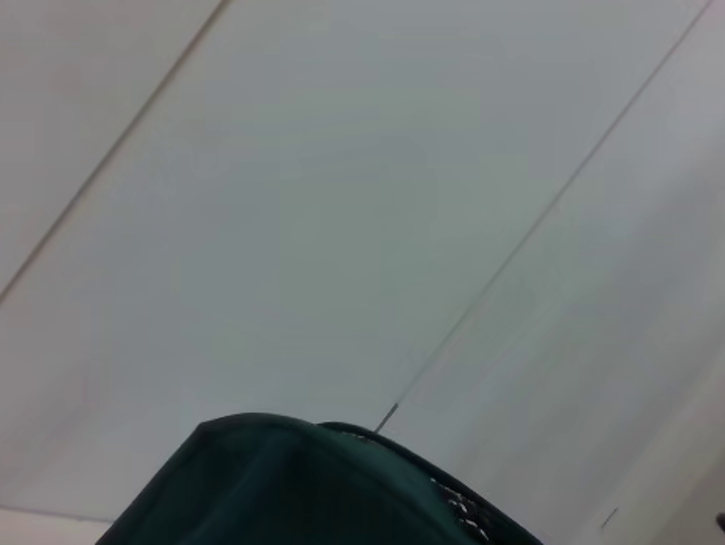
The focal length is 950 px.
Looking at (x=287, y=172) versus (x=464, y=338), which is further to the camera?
(x=464, y=338)

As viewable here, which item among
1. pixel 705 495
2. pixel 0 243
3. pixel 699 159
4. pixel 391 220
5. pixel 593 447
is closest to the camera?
pixel 0 243

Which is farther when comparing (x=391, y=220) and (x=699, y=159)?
(x=699, y=159)

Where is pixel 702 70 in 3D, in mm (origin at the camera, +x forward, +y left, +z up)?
(757, -269, 160)

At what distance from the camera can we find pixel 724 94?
80.7 cm

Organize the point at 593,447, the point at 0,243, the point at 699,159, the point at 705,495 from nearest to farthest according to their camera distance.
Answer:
the point at 0,243 < the point at 699,159 < the point at 593,447 < the point at 705,495

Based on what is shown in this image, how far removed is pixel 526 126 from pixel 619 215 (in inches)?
8.18

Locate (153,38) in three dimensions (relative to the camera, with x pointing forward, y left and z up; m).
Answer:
(0.422, 0.092, 0.103)

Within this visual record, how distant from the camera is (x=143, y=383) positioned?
54.6 cm

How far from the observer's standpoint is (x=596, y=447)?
111.9 centimetres

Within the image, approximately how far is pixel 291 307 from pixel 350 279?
0.05 m

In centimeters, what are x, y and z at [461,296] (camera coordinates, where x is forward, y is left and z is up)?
(71.6, -7.5, -1.8)

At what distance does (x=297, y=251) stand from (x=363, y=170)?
62 mm

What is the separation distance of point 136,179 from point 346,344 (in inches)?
9.40

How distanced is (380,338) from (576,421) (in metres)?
0.43

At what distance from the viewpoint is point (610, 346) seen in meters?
0.97

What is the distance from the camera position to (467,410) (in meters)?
0.84

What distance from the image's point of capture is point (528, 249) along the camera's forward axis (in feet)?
2.44

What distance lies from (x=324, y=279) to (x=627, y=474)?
803mm

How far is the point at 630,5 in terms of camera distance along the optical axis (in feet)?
2.09

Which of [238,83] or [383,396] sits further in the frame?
[383,396]

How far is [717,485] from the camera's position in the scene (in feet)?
5.10

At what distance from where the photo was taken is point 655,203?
0.84 meters
